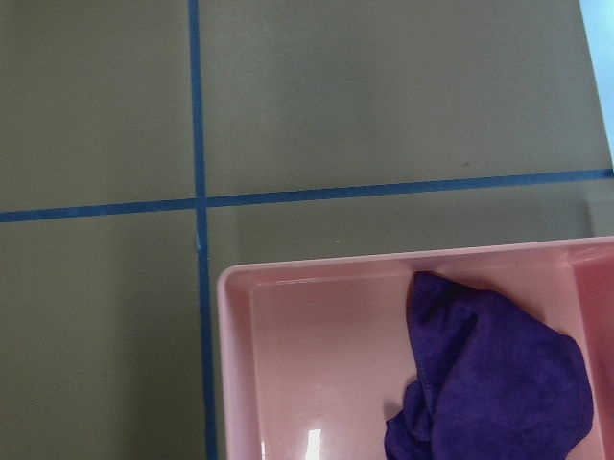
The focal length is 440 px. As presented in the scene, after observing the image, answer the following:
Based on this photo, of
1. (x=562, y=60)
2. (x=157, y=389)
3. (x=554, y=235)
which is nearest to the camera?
(x=157, y=389)

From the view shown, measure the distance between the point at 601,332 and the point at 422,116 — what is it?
257mm

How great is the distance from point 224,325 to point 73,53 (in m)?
0.337

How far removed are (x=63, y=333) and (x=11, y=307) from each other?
0.056 meters

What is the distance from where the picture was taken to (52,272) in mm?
417

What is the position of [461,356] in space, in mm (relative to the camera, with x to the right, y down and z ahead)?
(127, 105, 365)

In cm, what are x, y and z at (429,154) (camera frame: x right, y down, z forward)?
(12.0, -7.3, 43.9)

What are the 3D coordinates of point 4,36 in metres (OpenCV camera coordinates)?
(-0.313, -0.198, 0.453)

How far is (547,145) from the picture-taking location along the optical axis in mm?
442

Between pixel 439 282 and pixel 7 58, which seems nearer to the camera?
pixel 439 282

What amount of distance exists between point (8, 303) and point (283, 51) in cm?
36.0

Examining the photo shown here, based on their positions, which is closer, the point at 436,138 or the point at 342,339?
the point at 342,339

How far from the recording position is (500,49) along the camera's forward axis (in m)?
0.458

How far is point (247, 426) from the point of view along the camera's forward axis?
0.350 m

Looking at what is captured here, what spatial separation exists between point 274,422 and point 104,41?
1.347 ft

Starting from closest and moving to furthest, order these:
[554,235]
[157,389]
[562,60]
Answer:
1. [157,389]
2. [554,235]
3. [562,60]

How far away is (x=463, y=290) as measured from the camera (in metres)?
0.408

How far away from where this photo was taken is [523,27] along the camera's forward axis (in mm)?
462

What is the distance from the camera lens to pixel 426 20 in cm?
46.2

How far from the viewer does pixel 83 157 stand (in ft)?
1.426

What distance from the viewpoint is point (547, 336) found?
0.381 m

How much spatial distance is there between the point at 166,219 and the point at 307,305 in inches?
6.21

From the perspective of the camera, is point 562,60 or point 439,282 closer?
point 439,282
